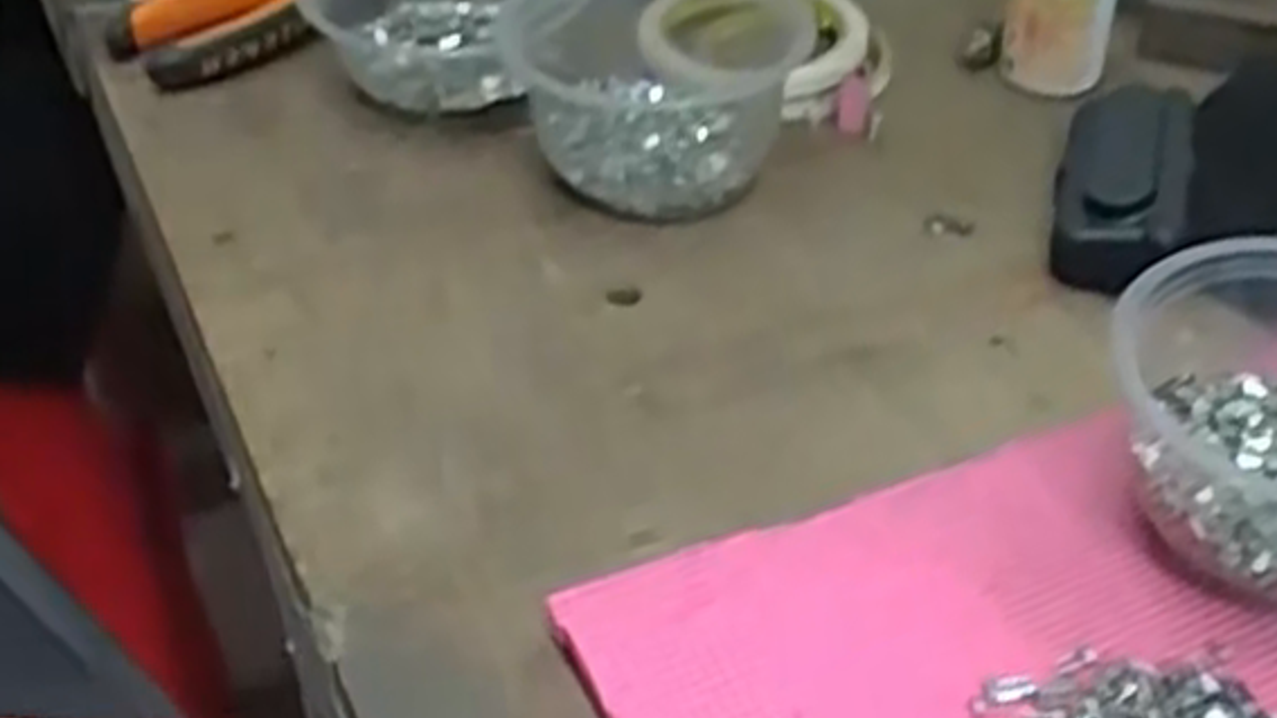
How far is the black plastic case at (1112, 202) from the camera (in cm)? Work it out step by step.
Endpoints: (1136, 83), (1110, 294)
Real size ≈ 7.9 cm
Size in the image = √((1136 - 1110)² + (294 - 83)²) = 213 px
Focal length ≈ 1590 px
Distance = focal length × real size / size in the image = 1590 × 7.9 / 213 = 59.0 cm
